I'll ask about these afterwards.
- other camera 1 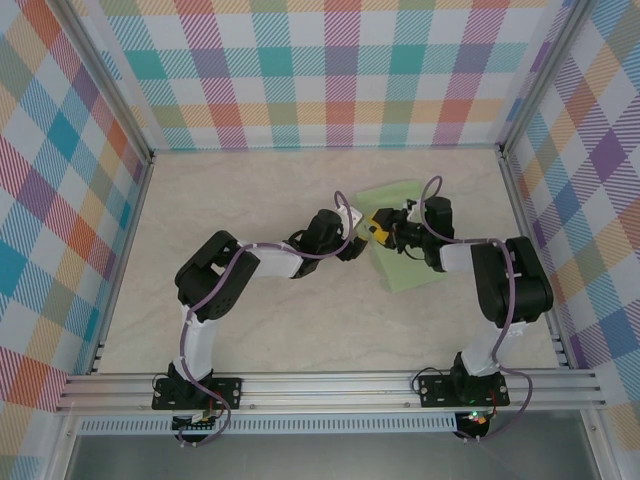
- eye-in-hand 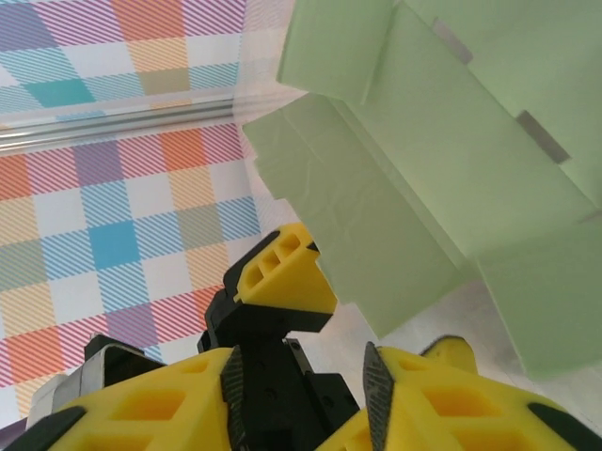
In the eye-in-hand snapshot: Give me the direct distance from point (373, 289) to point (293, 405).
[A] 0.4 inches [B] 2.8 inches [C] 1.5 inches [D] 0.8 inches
[B]
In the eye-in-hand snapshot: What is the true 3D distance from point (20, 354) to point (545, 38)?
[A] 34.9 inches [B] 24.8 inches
[A]
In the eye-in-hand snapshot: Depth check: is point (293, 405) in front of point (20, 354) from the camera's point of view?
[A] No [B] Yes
[B]
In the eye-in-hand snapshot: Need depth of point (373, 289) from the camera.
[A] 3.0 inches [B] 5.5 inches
[B]
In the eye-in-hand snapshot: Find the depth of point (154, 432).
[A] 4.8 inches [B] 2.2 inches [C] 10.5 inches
[B]
